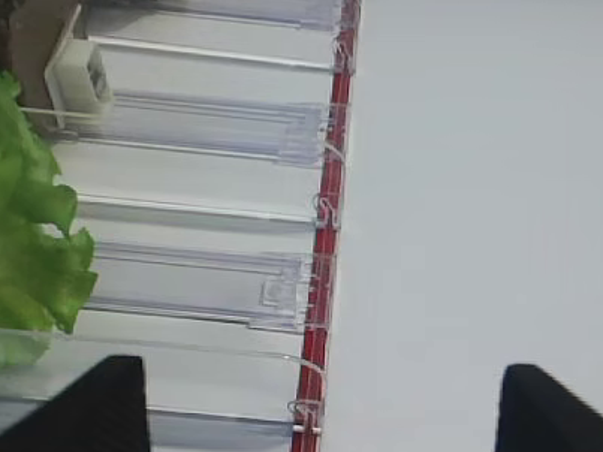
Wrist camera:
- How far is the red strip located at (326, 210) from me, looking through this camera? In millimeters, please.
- Roughly 364 mm
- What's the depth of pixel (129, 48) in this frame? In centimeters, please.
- Roughly 43.5 cm
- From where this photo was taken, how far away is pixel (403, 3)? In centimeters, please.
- Roughly 47.1 cm
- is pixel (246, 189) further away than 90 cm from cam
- No
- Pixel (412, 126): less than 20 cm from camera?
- No
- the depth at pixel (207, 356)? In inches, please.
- Roughly 12.3 in
